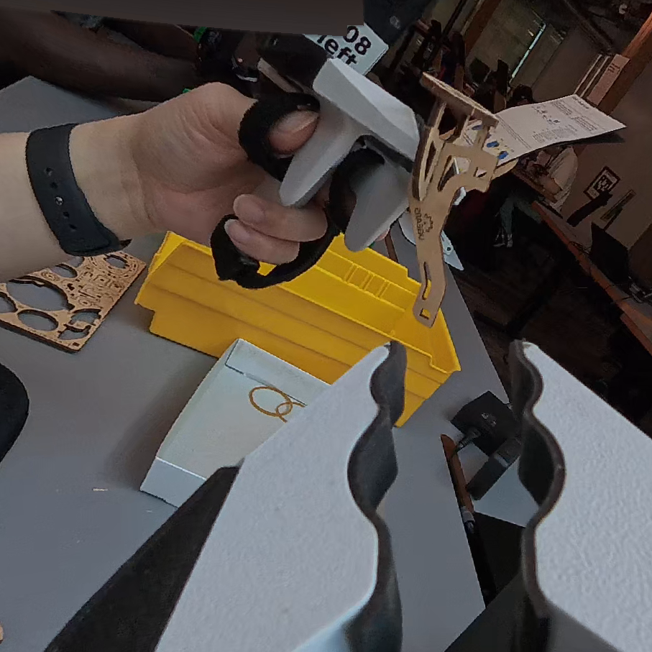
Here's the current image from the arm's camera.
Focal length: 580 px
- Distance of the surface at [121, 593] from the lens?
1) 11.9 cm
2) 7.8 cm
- 2)
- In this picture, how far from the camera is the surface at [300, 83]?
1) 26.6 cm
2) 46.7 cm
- 1)
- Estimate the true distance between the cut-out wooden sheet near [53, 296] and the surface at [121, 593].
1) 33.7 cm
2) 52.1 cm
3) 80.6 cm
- 2)
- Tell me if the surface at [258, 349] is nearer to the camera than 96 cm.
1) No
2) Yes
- 2)
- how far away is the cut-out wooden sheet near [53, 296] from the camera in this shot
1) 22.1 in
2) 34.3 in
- 1)
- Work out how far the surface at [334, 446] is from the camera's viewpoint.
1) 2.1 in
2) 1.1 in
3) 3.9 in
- 3)
